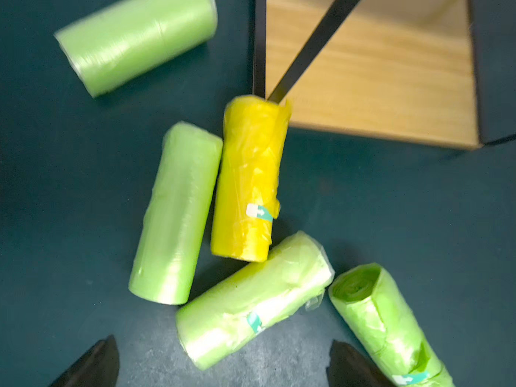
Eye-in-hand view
Input: sideways offset the light green roll at <266, 291> vs gripper
(Unit: m)
Output: 0.035 right
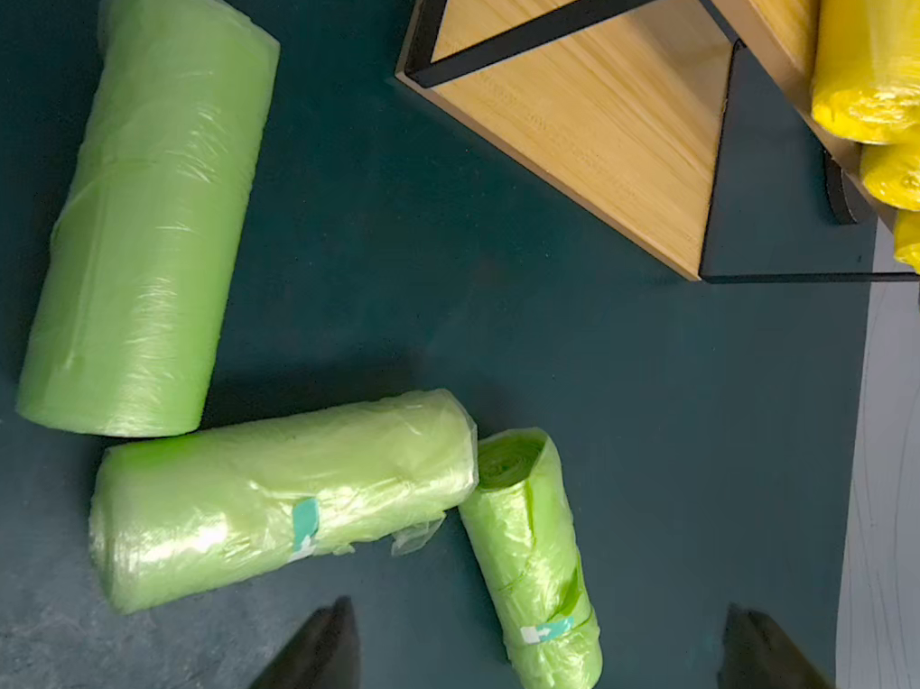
Input: sideways offset the light green roll at <212, 506> vs gripper
(Unit: m)
Output: 0.110 left
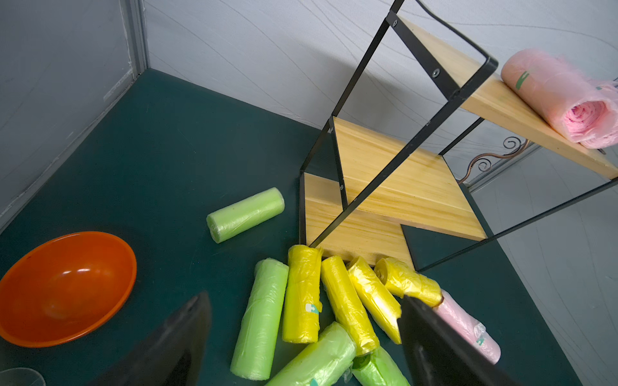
Input: sideways offset the orange bowl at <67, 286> vs gripper
(Unit: m)
Output: 0.284 left
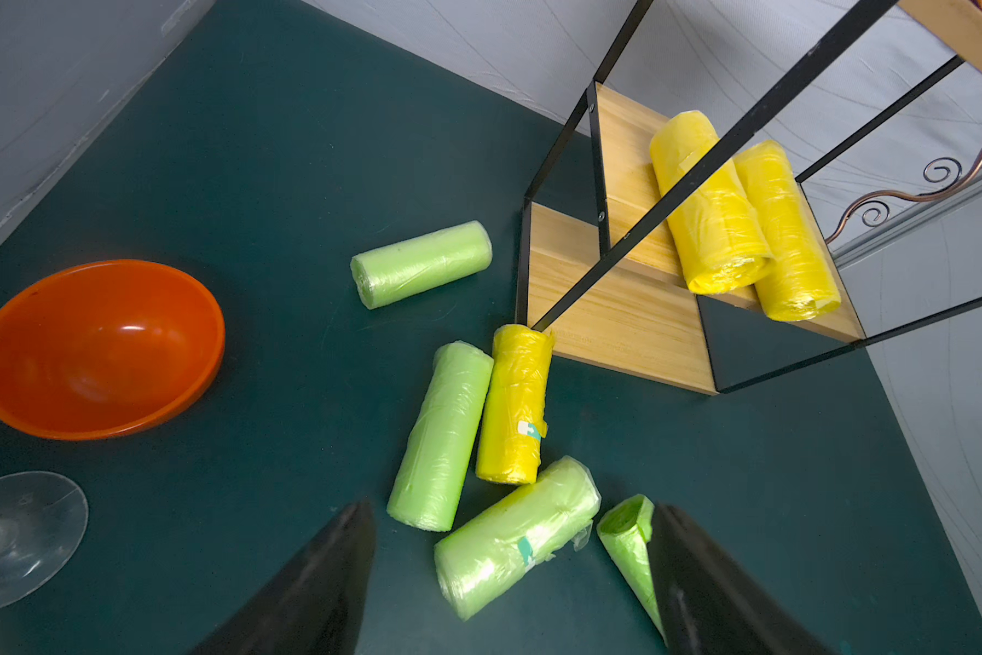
Input: sideways offset the outermost yellow roll at <798, 293> vs gripper
(Unit: m)
Output: 0.203 right
